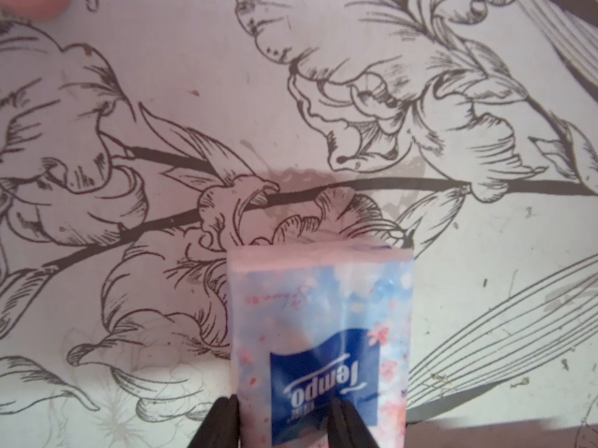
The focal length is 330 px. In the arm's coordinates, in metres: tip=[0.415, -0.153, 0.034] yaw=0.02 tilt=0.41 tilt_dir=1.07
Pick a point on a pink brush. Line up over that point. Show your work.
Pink brush: pixel (37, 2)
Spot straight below the gripper: (287, 417)
Error right in the image ≈ -0.063 m
Error up in the image ≈ 0.108 m
Image right, in the arm's axes = (cos(yaw), sin(yaw)) = (cos(0.02), sin(0.02)) = (1.000, 0.020)
Image up, in the arm's axes = (-sin(yaw), cos(yaw)) = (-0.020, 1.000)
Move = error right × image right + error up × image up = -0.063 × (1.000, 0.020) + 0.108 × (-0.020, 1.000) = (-0.065, 0.107) m
Target = tip + move = (0.415, -0.153) + (-0.065, 0.107) = (0.350, -0.046) m
Distance to move = √((-0.065)² + 0.107²) = 0.125 m
Lined up to begin with (within 0.02 m)? 0.125 ≥ 0.02, so no
